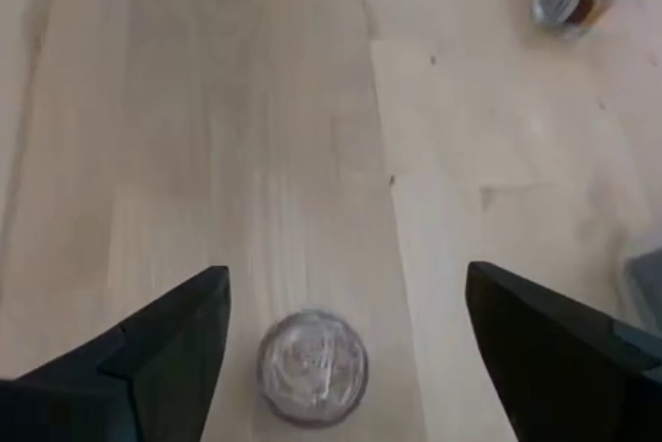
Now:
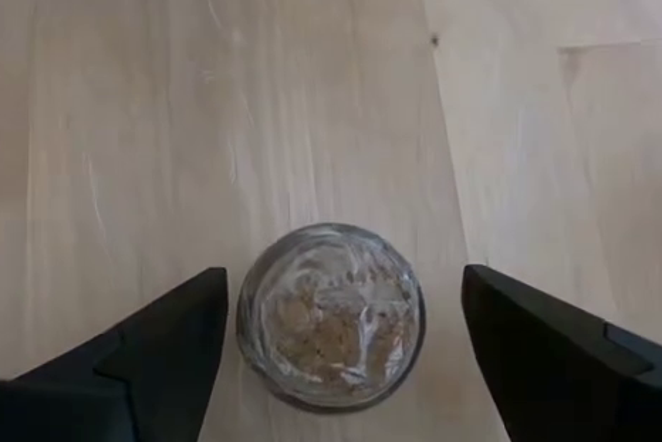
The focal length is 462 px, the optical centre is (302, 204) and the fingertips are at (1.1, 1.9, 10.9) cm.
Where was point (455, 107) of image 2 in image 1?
[405, 227]
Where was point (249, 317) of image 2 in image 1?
[263, 368]
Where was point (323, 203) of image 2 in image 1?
[311, 296]
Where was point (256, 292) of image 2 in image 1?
[267, 351]
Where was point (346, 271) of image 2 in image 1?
[321, 339]
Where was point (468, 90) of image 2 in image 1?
[414, 215]
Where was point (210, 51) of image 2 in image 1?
[239, 186]
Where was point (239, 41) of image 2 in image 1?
[258, 179]
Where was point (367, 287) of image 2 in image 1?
[332, 350]
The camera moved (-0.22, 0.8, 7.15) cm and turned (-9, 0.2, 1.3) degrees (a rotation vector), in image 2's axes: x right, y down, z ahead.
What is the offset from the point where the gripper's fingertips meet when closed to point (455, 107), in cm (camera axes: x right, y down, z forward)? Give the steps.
Same point in image 1: (405, 227)
Lens distortion: small
Without the rotation = (405, 227) rotated by (9, -0.2, -1.3) degrees = (403, 152)
Shift in x = 403 - 455 = -52 px
Pixels from centre = 403 - 302 = 101 px
Depth = (focal length · move right - pixels from centre · move ahead) / shift = (462 · (-0.22) - 101 · 7.15) / (-52) = (-101.64 - 722.15) / (-52) = -823.79 / (-52) = 15.8 cm
Right of the camera = (x - centre x) · depth / focal length = (455 - 302) · 15.8 / 462 = 5.2 cm
Down from the camera = (y - centre y) · depth / focal length = (107 - 204) · 15.8 / 462 = -3.3 cm
From the fingertips = (right, down, depth) - fingertips = (5.2, -3.3, 15.8) - (1.1, 1.9, 10.9) = (4.1, -5.2, 4.9) cm
If I closed now, would that point be between the fingertips? no
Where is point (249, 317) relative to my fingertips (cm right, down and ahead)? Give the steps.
Same point in image 1: (263, 368)
Lens distortion: small
Without the rotation = (263, 368) rotated by (9, -0.2, -1.3) degrees = (266, 291)
Shift in y = 291 - 317 = -26 px
Pixels from centre = 291 - 204 = 87 px
Depth = (focal length · move down - pixels from centre · move ahead) / shift = (462 · 0.8 - 87 · 7.15) / (-26) = (369.6 - 622.05) / (-26) = -252.45 / (-26) = 9.7 cm
Right of the camera = (x - centre x) · depth / focal length = (249 - 302) · 9.7 / 462 = -1.1 cm
Down from the camera = (y - centre y) · depth / focal length = (317 - 204) · 9.7 / 462 = 2.4 cm
From the fingertips = (right, down, depth) - fingertips = (-1.1, 2.4, 9.7) - (1.1, 1.9, 10.9) = (-2.2, 0.5, -1.2) cm
If I closed now, would that point be between the fingertips? maybe
